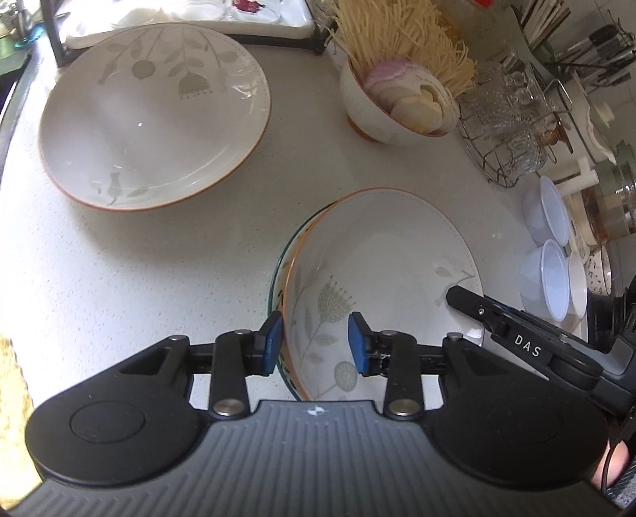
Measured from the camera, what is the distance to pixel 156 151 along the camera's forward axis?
0.193 m

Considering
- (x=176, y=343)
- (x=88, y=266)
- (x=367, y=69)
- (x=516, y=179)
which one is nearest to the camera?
(x=176, y=343)

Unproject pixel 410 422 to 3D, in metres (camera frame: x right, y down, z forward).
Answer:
(0.020, 0.037, 0.055)

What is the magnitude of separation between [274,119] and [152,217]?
132 millimetres

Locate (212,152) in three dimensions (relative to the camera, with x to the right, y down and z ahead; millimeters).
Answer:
(-81, -75, 212)

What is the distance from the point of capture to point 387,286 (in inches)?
9.20

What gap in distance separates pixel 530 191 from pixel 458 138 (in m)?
0.200

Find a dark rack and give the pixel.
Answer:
(59, 35)

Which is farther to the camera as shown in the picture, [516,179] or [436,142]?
[516,179]

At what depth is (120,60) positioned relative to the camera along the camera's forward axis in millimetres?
176

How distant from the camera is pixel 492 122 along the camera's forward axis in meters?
0.302

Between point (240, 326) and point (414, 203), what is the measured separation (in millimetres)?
155

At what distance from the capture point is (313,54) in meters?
0.281

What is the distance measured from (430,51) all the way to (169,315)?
0.984ft

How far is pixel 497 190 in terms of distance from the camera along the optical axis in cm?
36.4

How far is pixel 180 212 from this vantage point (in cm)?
19.4

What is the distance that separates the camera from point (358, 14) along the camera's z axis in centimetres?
18.2

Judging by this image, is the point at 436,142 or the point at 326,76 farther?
the point at 436,142
